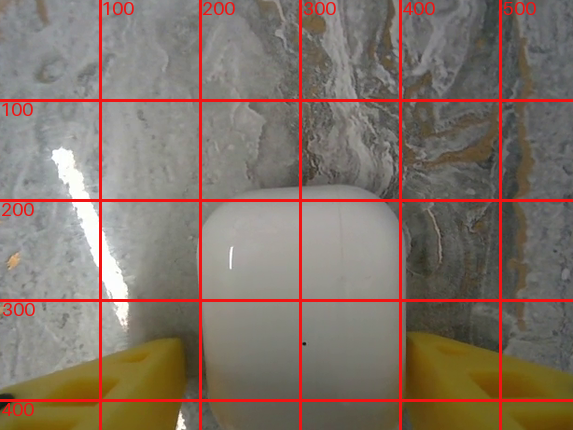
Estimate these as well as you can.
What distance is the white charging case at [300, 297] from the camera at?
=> 0.072 meters
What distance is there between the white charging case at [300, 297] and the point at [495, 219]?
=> 0.055 meters
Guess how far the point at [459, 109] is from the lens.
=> 0.086 meters
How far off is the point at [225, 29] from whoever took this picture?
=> 0.084 meters
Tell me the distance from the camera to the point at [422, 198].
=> 0.089 meters
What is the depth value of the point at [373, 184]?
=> 0.089 meters
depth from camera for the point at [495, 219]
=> 0.090 meters
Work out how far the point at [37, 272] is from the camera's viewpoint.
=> 0.091 meters
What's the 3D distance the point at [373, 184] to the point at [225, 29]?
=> 0.050 meters
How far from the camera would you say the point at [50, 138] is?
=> 0.087 meters
